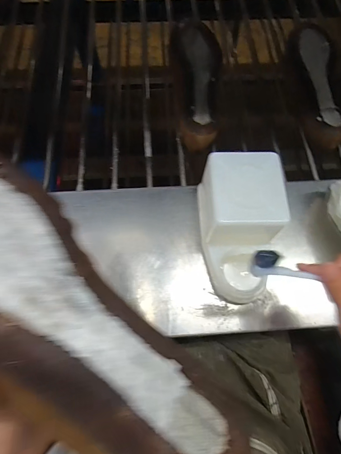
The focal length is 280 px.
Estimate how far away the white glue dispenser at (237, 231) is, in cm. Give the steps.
Endpoints: (236, 152), (250, 302)
Physical size ≈ 20.5 cm
Size in the image = √((250 - 236)² + (302 - 152)²) = 151 px
Distance = focal length · physical size / size in the image = 280 · 20.5 / 151 = 38.0 cm
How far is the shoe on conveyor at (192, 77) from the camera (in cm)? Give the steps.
Endpoints: (192, 19), (204, 149)
Physical size ≈ 26.1 cm
Size in the image = √((204 - 192)² + (149 - 19)²) = 131 px
Distance = focal length · physical size / size in the image = 280 · 26.1 / 131 = 55.8 cm
